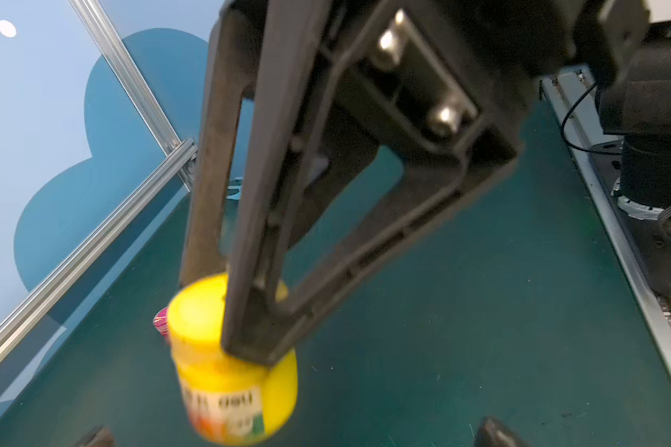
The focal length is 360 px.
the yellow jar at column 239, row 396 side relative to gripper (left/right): left
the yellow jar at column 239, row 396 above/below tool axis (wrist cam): 0.4 in up
